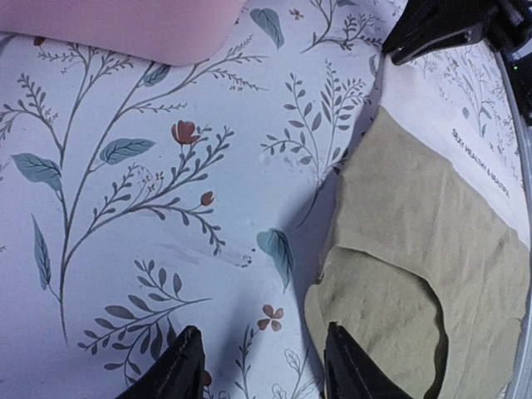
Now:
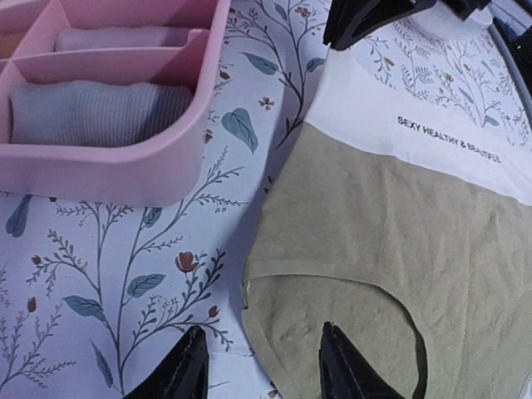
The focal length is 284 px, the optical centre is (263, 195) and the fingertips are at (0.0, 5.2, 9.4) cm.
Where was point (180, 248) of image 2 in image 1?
[181, 115]
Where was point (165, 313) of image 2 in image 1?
[143, 190]
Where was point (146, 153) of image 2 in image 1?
out of view
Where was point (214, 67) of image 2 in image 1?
out of view
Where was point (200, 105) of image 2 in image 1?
out of view
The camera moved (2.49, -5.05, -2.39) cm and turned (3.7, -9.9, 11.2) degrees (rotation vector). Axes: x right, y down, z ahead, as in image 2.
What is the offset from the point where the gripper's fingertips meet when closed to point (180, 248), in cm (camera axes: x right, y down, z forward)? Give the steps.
In image 1: (181, 115)
Lens distortion: small
Without the rotation = (181, 115) rotated by (-3.7, 9.9, -11.2) degrees = (221, 149)
Disparity in y = 149 − 248 = -99 px
Pixels from centre = 149 − 195 = -46 px
Depth = (focal length × move down − pixels from centre × move ahead) ÷ disparity = (284 × (-5.05) − (-46) × (-2.39)) ÷ (-99) = (-1434.2 − 109.94) ÷ (-99) = -1544.14 ÷ (-99) = 15.6 cm
Right of the camera ≈ -4.7 cm
Down from the camera ≈ 3.0 cm
Offset = (right, down, depth) − fingertips = (-4.7, 3.0, 15.6) − (0.0, 5.2, 9.4) = (-4.7, -2.2, 6.2) cm
If I closed now, would that point be between the fingertips? no
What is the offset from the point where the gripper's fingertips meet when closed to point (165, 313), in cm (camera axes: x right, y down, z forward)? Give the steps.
In image 1: (143, 190)
Lens distortion: too large to triangulate
Estimated depth ≈ 13.6 cm
Right of the camera ≈ -5.3 cm
Down from the camera ≈ 6.3 cm
Offset = (right, down, depth) − fingertips = (-5.3, 6.3, 13.6) − (0.0, 5.2, 9.4) = (-5.3, 1.1, 4.2) cm
If I closed now, would that point be between the fingertips? no
